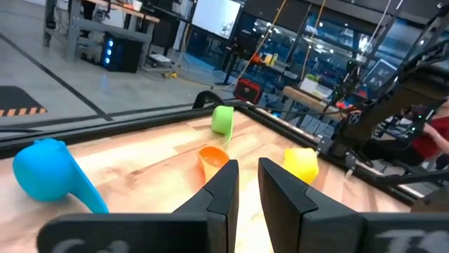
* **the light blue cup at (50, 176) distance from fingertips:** 22.5 centimeters
